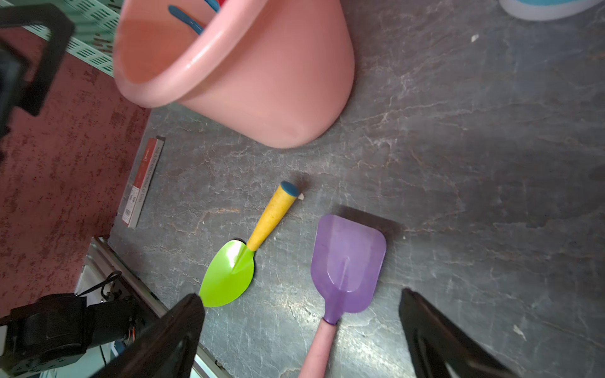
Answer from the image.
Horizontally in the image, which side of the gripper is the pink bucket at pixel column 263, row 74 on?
left

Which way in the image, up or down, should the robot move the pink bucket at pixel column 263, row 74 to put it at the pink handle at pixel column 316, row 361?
down

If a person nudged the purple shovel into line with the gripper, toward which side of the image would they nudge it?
left

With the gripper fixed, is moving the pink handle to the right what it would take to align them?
no

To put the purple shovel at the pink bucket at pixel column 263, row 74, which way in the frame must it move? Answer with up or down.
up

